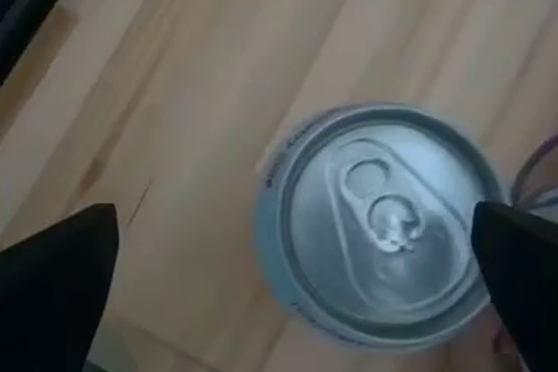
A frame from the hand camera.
From the wrist camera view, how far is the pale can located at x=380, y=225 from the fingertips?
[A] 5 cm
[B] 2 cm
B
